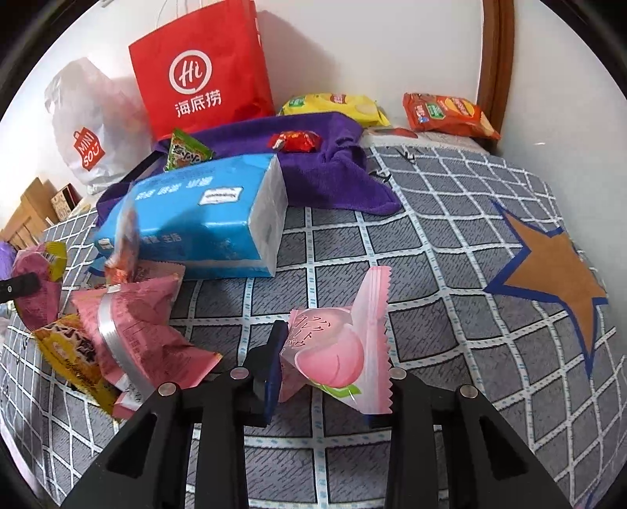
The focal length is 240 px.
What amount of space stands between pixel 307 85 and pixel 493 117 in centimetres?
41.5

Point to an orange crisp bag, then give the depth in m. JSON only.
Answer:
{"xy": [447, 114], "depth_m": 0.334}

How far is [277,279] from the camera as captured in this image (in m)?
0.163

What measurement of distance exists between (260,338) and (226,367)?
0.028m

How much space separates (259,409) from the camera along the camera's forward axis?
66 millimetres

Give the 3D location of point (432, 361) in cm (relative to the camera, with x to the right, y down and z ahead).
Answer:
(6.3, 5.2, 11.5)

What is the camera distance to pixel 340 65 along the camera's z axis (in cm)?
34.9

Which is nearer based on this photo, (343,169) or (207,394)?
(207,394)

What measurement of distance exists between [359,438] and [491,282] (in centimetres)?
13.7

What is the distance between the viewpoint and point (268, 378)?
0.252 ft

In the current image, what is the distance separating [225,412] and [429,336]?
113 mm

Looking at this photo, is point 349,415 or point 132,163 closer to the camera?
point 349,415

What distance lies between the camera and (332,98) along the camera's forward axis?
1.164 ft

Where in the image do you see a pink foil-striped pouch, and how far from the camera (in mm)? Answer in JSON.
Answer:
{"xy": [129, 325], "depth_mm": 88}

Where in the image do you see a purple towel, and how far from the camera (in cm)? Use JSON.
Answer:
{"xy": [336, 172], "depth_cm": 19.0}

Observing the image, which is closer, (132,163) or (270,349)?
(270,349)

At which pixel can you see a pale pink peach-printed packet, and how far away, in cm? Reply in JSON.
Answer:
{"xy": [341, 348], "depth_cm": 8.1}

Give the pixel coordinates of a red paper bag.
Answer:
(204, 66)

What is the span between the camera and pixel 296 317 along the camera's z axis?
0.115m

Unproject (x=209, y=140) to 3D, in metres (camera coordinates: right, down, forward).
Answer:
(-0.188, -0.218, 0.347)

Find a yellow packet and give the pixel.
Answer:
(70,352)

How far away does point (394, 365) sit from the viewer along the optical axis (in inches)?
4.72

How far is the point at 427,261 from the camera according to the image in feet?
0.521
